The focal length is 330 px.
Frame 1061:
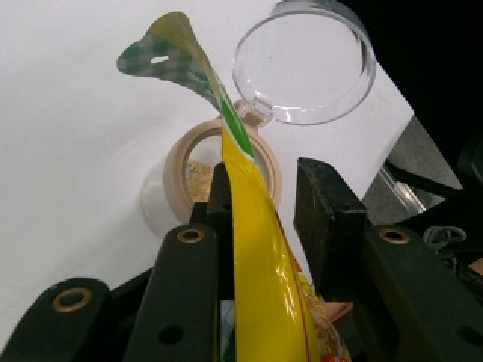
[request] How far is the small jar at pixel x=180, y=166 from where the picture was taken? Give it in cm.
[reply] Around 19.8 centimetres.
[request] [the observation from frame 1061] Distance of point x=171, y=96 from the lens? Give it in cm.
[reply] Around 30.6 centimetres.
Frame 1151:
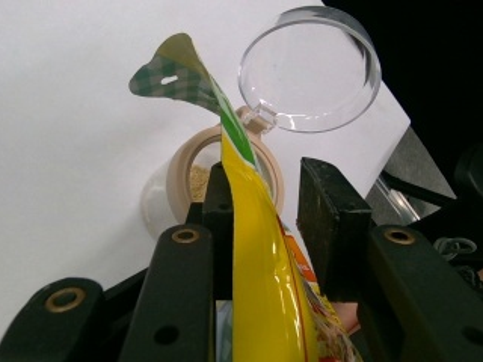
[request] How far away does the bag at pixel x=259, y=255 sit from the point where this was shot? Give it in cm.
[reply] Around 8.1 centimetres.
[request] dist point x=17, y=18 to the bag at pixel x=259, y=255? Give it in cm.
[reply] Around 29.1 centimetres.
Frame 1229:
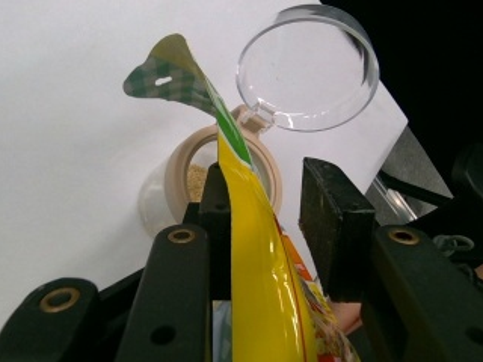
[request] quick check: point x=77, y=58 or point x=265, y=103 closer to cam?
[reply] Point x=265, y=103.
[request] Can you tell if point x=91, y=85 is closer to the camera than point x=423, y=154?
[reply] Yep.
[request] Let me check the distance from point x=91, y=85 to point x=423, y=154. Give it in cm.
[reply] Around 159.0 centimetres.
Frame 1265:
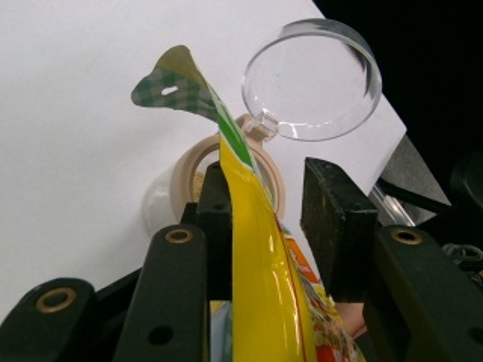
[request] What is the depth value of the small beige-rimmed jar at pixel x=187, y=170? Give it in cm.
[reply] Around 20.2 centimetres.
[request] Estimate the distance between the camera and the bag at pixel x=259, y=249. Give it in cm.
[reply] Around 8.3 centimetres.
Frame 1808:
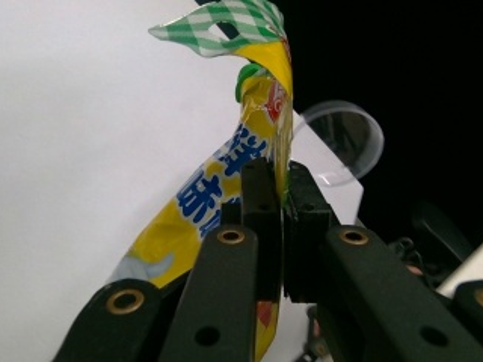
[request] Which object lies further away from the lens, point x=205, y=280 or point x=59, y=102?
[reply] Point x=59, y=102.
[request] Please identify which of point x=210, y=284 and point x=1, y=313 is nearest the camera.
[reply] Point x=210, y=284.
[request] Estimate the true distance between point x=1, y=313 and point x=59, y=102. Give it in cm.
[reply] Around 18.5 centimetres.
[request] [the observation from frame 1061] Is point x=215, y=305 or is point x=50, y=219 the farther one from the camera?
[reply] Point x=50, y=219.
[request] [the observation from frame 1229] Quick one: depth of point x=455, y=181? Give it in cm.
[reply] Around 37.5 centimetres.
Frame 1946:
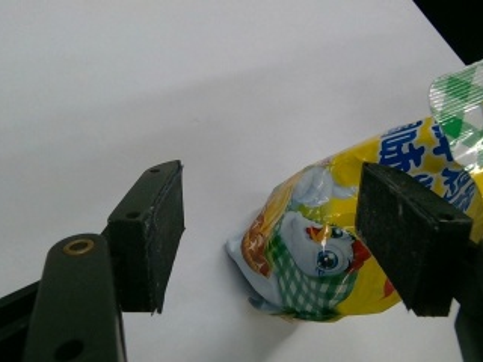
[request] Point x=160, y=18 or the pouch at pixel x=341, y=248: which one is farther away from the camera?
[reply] Point x=160, y=18.
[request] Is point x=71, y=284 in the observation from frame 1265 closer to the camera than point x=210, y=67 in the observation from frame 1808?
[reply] Yep.
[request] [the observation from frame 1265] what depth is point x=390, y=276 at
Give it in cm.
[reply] Around 6.9 centimetres.
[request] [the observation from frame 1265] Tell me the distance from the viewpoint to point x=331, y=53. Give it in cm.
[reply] Around 17.8 centimetres.
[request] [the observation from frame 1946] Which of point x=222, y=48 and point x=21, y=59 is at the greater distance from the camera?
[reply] Point x=222, y=48.
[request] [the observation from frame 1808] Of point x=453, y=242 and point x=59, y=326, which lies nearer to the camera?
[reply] Point x=59, y=326.
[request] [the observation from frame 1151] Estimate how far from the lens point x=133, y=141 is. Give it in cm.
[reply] Around 28.0 centimetres.
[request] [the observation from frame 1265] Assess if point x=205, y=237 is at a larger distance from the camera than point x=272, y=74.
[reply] Nope.
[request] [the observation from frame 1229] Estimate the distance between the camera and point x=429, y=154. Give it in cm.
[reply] Around 135.4 centimetres.
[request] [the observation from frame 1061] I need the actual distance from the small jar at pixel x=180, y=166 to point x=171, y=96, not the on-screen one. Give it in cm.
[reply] Around 13.3 centimetres.
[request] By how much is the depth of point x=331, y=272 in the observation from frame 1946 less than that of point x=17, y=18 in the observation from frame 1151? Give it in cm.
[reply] 10.0 centimetres.
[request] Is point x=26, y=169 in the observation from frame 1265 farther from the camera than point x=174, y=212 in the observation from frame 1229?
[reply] Yep.
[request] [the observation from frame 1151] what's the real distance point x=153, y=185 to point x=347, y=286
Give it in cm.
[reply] Around 22.0 centimetres.
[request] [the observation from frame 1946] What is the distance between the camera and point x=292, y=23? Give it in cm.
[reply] Around 37.9 centimetres.
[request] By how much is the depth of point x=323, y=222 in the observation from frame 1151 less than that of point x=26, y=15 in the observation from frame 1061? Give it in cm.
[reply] 17.5 centimetres.
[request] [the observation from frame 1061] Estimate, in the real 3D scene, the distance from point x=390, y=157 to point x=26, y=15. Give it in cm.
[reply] Around 147.8 centimetres.
